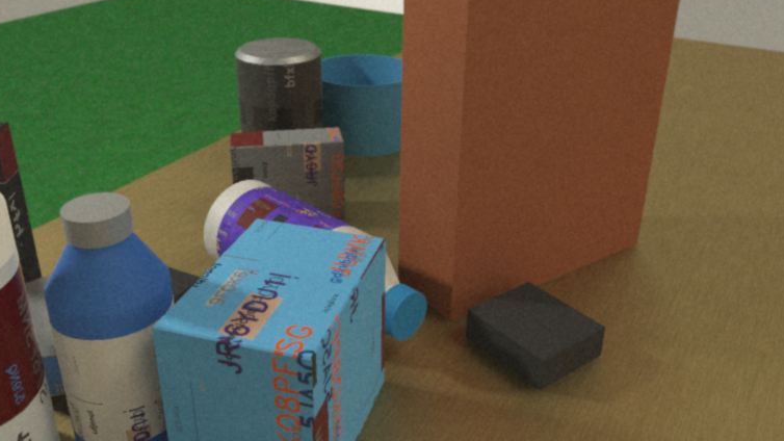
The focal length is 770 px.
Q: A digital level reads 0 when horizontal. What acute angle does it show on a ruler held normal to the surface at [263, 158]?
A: approx. 0°
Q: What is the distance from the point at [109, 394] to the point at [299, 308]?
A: approx. 4in
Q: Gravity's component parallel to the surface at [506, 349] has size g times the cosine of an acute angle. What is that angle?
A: approx. 0°
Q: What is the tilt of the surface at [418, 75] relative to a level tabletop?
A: approx. 90°
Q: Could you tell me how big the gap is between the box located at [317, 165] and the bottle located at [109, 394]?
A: approx. 8in
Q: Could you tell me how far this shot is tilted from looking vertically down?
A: approx. 62°
